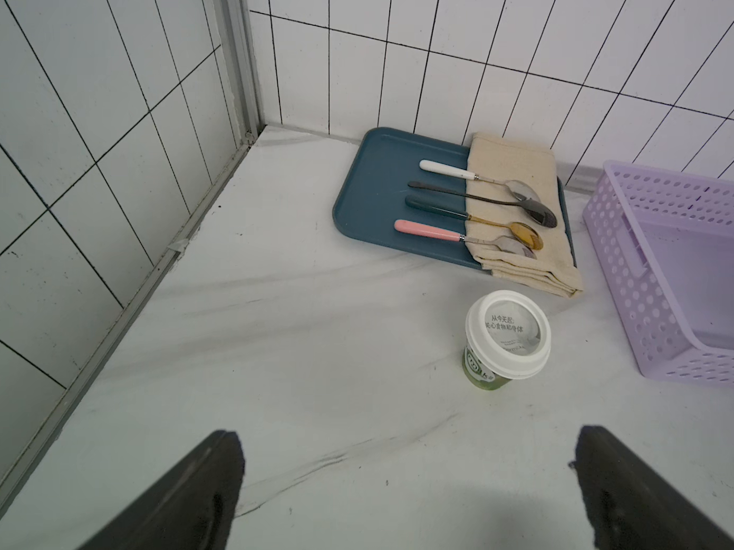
Q: If I pad the canvas so the yogurt cup ends up centred, which side needs no padding, right or left?
A: left
Q: If a tool sits on the left side of the yogurt cup in the camera's view and pushes it sideways, will the yogurt cup move away from the gripper?
A: yes
